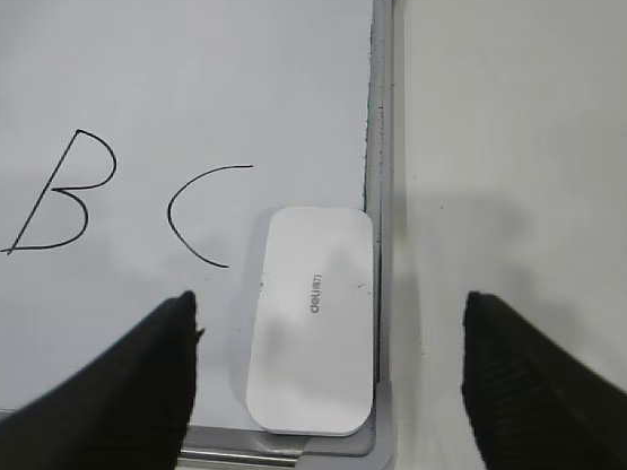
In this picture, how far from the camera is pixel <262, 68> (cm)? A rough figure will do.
Roughly 45 centimeters.
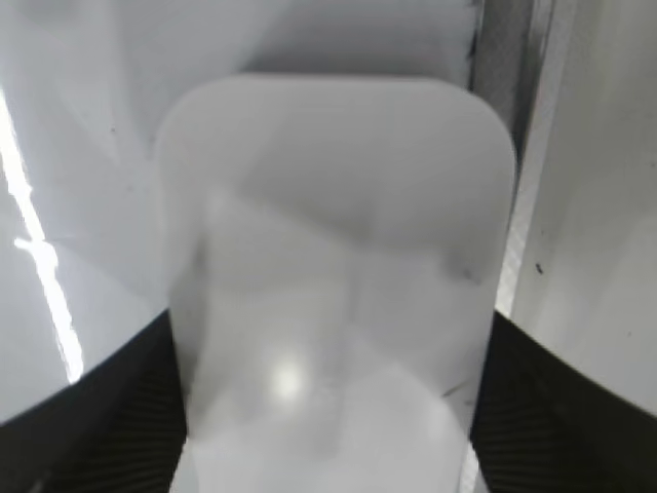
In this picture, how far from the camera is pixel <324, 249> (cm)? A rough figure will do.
Roughly 9 centimeters.
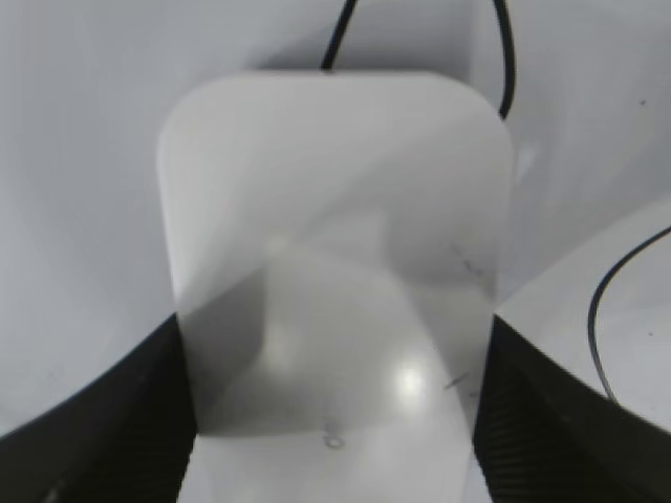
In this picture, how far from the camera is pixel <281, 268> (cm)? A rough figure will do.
Roughly 9 centimeters.
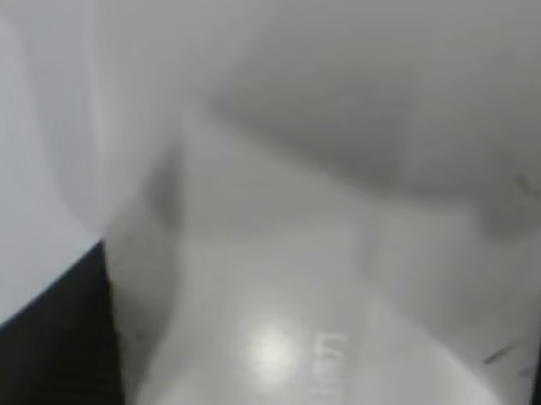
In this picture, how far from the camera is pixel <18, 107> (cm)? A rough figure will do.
Roughly 16 centimeters.
